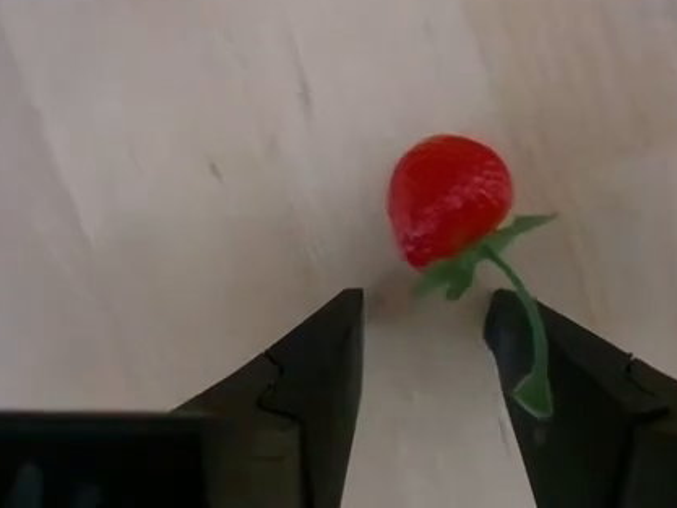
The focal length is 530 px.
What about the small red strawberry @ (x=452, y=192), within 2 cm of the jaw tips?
No
